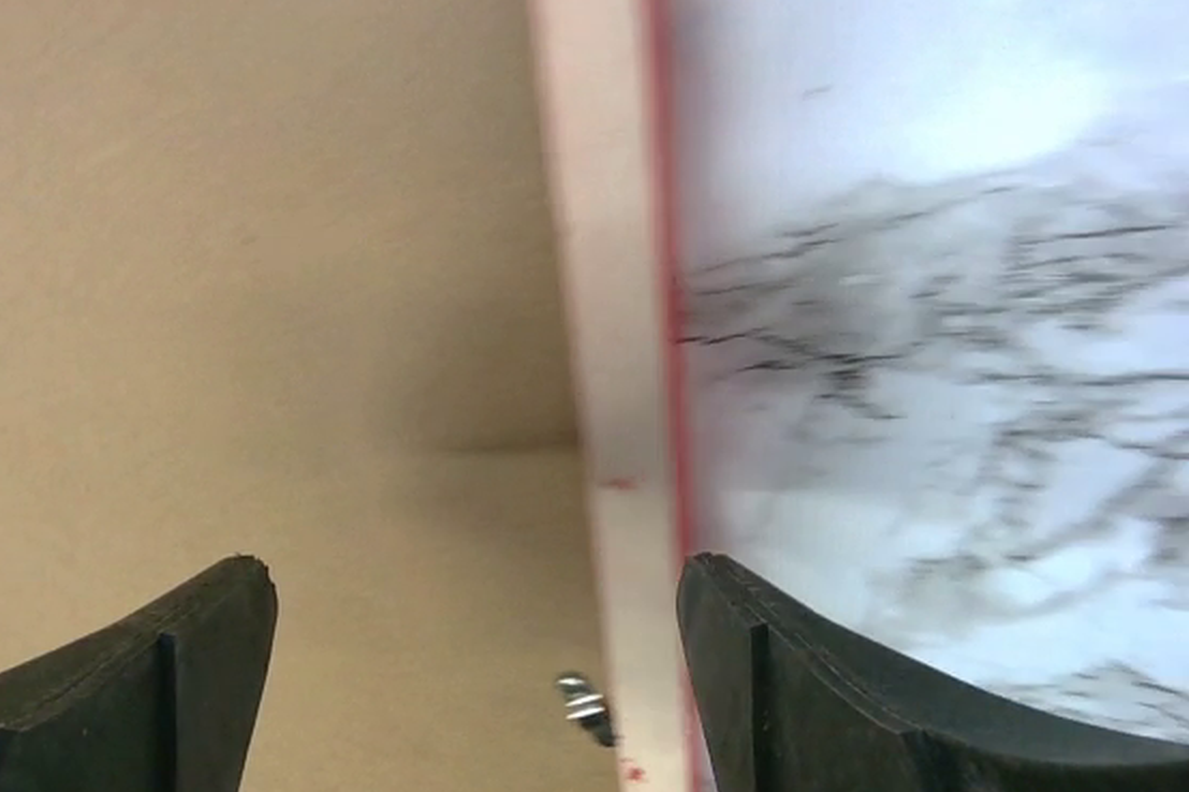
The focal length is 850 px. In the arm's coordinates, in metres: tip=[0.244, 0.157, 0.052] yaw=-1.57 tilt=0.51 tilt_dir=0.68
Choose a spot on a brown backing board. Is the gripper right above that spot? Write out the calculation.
Brown backing board: at (187, 267)
Going straight down, the gripper lands at: (543, 474)
Error right in the image ≈ -0.082 m
Error up in the image ≈ 0.041 m
Image right, in the arm's axes = (cos(yaw), sin(yaw)) = (cos(-1.57), sin(-1.57)) = (0.001, -1.000)
Image up, in the arm's axes = (-sin(yaw), cos(yaw)) = (1.000, 0.001)
Move = error right × image right + error up × image up = -0.082 × (0.001, -1.000) + 0.041 × (1.000, 0.001) = (0.041, 0.082) m
New position = tip + move = (0.244, 0.157) + (0.041, 0.082) = (0.285, 0.239) m
Distance to move = √(0.041² + 0.082²) = 0.092 m
Lined up (within 0.02 m)? 0.092 ≥ 0.02, so no
